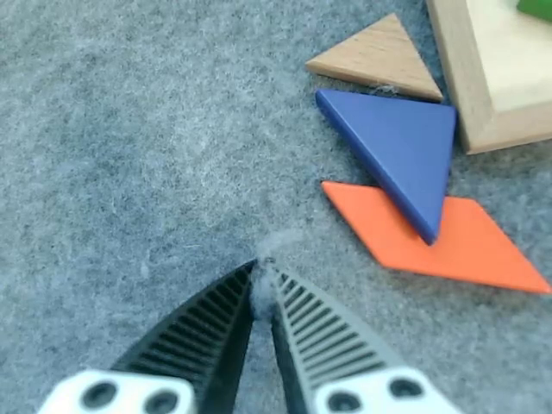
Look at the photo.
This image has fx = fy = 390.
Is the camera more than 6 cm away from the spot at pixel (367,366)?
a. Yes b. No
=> a. Yes
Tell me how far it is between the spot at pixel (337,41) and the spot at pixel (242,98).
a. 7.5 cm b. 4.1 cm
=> b. 4.1 cm
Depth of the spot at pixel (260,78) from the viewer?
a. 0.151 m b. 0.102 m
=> a. 0.151 m
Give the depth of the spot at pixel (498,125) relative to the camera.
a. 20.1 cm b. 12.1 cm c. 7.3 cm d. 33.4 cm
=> b. 12.1 cm
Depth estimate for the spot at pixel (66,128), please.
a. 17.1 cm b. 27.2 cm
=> a. 17.1 cm
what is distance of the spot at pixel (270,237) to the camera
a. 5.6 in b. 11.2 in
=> a. 5.6 in
